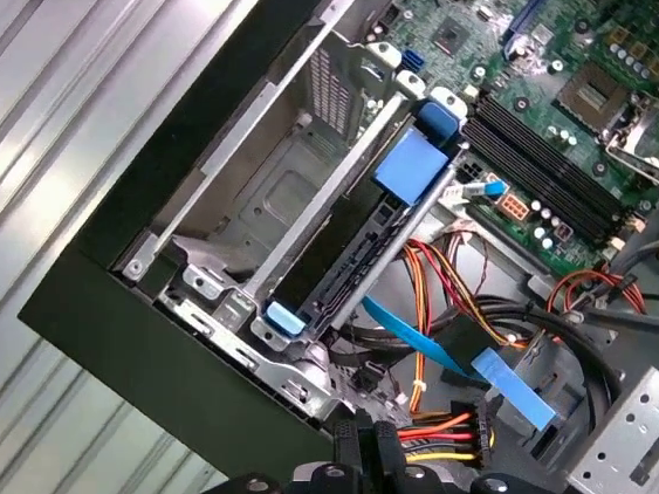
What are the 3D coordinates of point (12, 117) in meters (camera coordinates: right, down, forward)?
(-0.239, -0.097, 0.354)

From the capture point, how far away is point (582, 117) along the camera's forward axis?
33.5cm

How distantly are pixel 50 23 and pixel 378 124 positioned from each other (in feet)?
0.993

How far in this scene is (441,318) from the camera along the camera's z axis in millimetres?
287

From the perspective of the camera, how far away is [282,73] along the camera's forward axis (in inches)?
7.32

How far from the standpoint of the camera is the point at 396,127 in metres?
0.201

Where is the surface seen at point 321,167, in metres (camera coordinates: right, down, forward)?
(-0.006, -0.059, 0.349)

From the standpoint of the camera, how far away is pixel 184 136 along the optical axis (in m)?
0.178

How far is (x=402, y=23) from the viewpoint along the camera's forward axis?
13.29 inches

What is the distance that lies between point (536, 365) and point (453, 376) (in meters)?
0.071

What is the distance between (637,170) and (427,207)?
0.707 ft

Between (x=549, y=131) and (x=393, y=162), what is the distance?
202 mm

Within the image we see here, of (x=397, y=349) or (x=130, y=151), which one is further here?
(x=130, y=151)

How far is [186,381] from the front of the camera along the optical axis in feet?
0.578

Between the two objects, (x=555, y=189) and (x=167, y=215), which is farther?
(x=555, y=189)

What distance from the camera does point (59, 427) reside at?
1.139ft

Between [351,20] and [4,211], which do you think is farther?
[4,211]
